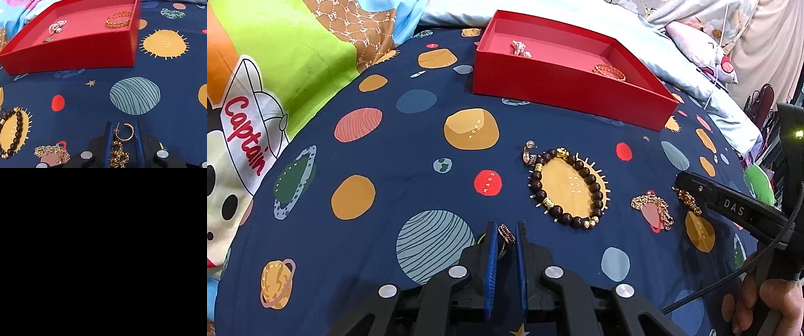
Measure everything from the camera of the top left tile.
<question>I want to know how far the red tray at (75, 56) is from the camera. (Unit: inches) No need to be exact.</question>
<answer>~7 in</answer>
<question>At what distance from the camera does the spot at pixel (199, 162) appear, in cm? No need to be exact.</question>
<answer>~9 cm</answer>
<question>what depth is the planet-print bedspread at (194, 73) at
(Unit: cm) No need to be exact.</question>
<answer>~14 cm</answer>
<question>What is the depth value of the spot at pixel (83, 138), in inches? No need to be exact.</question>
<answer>~5 in</answer>
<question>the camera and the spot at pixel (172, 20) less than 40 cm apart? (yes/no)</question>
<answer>yes</answer>
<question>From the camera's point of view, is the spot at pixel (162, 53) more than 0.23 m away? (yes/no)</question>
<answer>no</answer>
